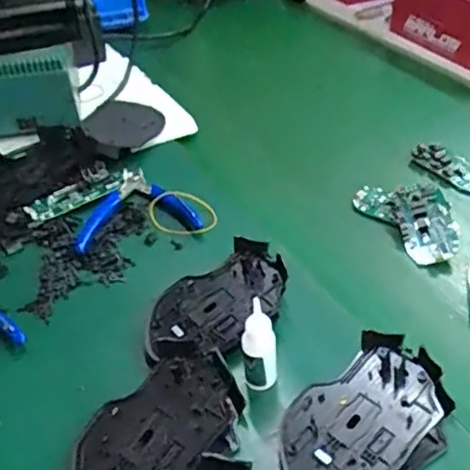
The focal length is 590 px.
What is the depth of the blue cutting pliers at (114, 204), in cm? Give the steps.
Edges: (74, 247), (202, 221)
True span across the line of sight ≈ 12.3 cm
Span in the image = √((202 - 74)² + (247 - 221)²) = 131 px
Distance = focal length × true span / span in the image = 590 × 12.3 / 131 = 55.4 cm
